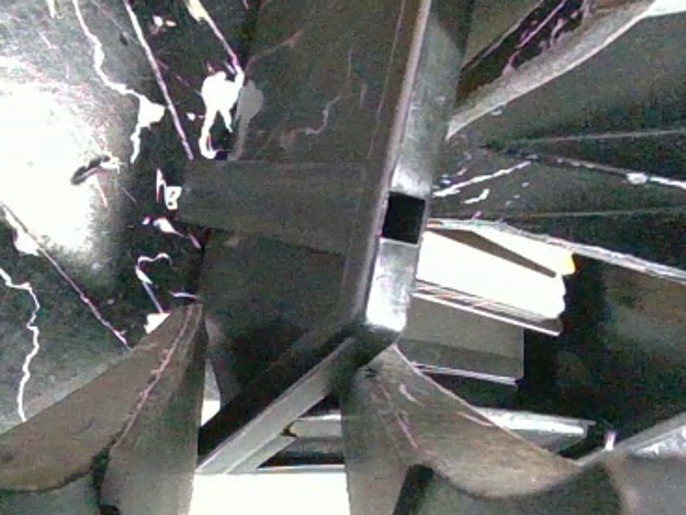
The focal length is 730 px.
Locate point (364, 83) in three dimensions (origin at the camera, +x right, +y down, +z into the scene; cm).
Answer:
(0.3, -2.9, 12.2)

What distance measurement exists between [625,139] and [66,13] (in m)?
0.112

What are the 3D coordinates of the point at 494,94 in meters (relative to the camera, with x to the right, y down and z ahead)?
(0.022, -0.024, 0.107)

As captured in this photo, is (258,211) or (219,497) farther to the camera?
(219,497)

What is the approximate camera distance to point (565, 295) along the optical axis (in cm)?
20.1

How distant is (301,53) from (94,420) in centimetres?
8.8

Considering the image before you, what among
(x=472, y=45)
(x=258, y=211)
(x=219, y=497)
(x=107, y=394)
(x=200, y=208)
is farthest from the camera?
(x=219, y=497)

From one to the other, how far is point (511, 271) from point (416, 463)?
4.62 inches

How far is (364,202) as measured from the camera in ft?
0.350

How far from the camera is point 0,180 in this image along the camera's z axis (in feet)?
0.473

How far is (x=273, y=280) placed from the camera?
13.6cm

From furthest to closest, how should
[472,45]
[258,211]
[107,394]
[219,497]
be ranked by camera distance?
[219,497], [258,211], [472,45], [107,394]

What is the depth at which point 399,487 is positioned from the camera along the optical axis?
8.3cm

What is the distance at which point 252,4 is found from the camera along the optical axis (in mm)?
172

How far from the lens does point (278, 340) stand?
5.10 inches

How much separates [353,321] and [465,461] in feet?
0.105

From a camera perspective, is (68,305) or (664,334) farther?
(664,334)

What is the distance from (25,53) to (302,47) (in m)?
0.058

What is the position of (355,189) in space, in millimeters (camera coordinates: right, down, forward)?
(2, -10, 111)

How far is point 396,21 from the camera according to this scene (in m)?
0.117

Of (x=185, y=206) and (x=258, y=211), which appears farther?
(x=185, y=206)

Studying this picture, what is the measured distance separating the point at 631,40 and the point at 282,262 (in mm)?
67

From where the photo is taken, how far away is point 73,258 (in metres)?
0.155
